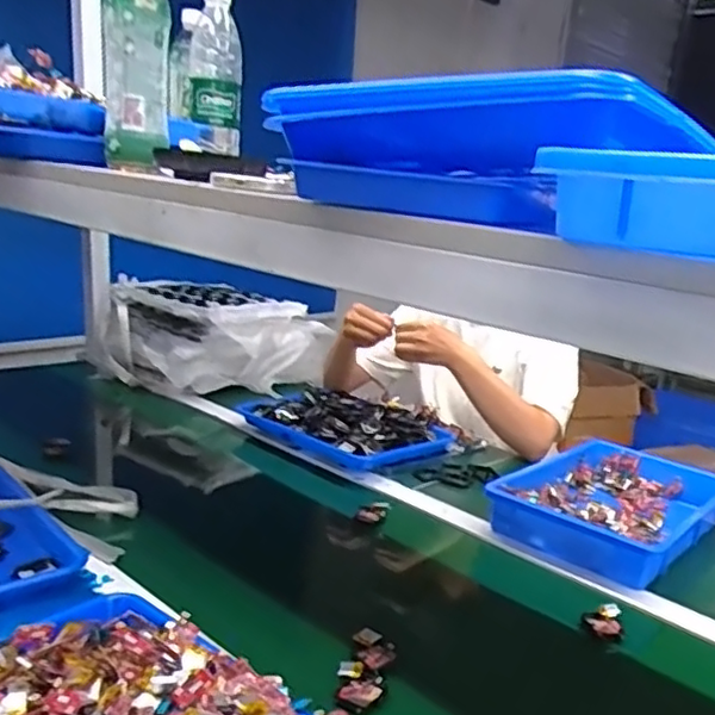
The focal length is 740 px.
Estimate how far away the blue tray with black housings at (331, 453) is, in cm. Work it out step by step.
Endpoints: (236, 405), (438, 456)
Actual size ≈ 34.9 cm
Size in the image = √((438 - 236)² + (456 - 405)²) = 208 px
Depth = focal length × actual size / size in the image = 740 × 34.9 / 208 = 124.2 cm
